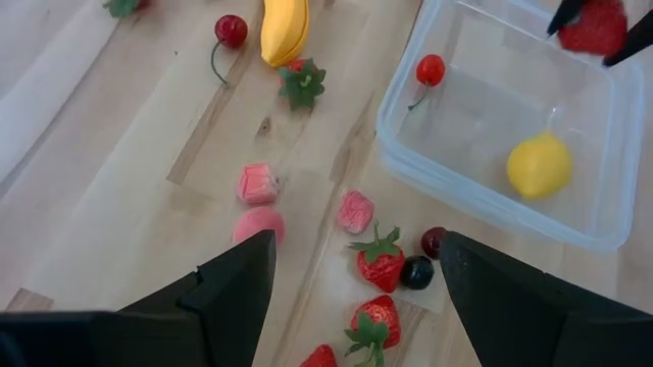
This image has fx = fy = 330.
After mirroring the image top-to-bottom, is the yellow lemon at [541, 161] on the right or left side?
(1) left
(2) right

2

If fog creeps into the image from the top edge, which of the yellow lemon or the red cherry at [432, 238] is swallowed first?
(1) the red cherry
(2) the yellow lemon

2

Along the camera's left-right direction, which way would the red cherry at [432, 238] have to move to get farther from the yellow lemon: left or right?
(1) left
(2) right

1

Would the horizontal pixel coordinate of the centre be smaller than that of the red cherry at [432, 238]?
(1) yes
(2) no

1

Reading the picture downward from its upper edge, which comes last, the yellow lemon or the red cherry at [432, 238]?
(1) the red cherry
(2) the yellow lemon

1

